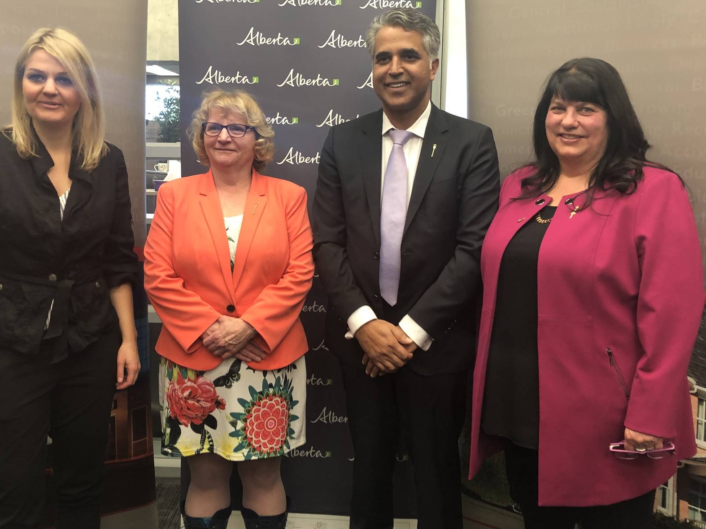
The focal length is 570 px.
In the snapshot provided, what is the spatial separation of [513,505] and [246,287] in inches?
55.1

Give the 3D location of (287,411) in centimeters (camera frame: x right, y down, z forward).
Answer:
(-22, 48, 189)

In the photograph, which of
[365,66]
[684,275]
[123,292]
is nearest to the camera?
[684,275]

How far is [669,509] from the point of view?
6.80 ft

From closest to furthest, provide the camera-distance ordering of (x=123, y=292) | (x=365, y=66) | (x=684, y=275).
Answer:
(x=684, y=275) < (x=123, y=292) < (x=365, y=66)

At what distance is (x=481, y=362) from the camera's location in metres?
1.67

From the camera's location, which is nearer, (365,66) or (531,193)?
(531,193)

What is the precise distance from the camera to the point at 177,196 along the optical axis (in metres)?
1.85

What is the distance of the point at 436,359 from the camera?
1791 mm

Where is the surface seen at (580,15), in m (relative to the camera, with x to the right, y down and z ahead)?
(0.80, -0.88, 1.99)

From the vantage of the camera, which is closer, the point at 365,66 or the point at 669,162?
the point at 669,162

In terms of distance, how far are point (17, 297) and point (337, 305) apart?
0.95m

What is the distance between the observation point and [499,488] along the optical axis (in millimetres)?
2330

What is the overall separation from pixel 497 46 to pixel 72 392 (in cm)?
189

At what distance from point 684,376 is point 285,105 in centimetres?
170

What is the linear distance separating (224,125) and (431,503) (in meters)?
1.39

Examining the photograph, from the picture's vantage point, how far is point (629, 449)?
147cm

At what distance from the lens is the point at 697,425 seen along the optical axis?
2030 millimetres

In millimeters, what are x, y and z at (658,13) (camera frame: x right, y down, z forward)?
(1007, -831, 1887)

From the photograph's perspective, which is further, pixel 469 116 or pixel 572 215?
pixel 469 116

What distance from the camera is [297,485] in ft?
8.22

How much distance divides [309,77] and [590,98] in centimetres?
119

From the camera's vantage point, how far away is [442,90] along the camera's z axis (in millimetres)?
2550
